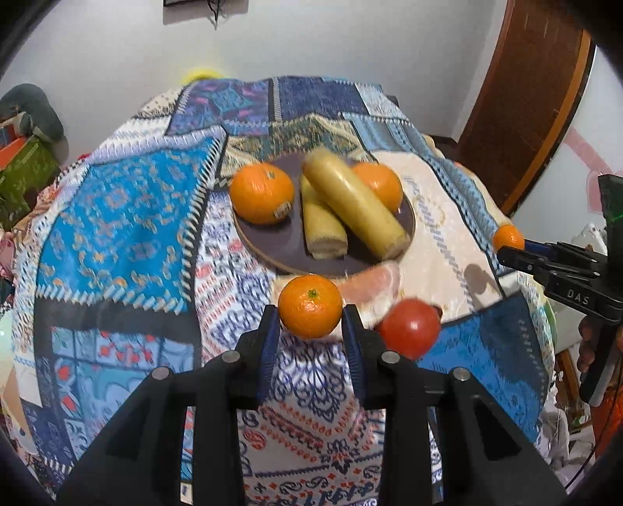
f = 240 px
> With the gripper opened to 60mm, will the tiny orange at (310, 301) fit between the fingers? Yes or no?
Yes.
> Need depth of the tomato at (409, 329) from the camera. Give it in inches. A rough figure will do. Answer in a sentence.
From where the picture was taken, the tomato at (409, 329) is about 6in away.
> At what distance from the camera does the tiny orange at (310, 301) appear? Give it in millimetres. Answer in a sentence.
From the lens, the tiny orange at (310, 301) is about 109mm away.
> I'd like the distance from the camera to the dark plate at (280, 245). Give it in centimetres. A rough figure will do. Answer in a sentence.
The camera is separated from the dark plate at (280, 245) by 21cm.
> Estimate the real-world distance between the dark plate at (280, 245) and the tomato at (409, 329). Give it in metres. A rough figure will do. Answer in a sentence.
The direct distance between the dark plate at (280, 245) and the tomato at (409, 329) works out to 0.13m.
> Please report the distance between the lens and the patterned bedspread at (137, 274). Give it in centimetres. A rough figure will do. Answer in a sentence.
Seen from the camera, the patterned bedspread at (137, 274) lies at a depth of 17cm.
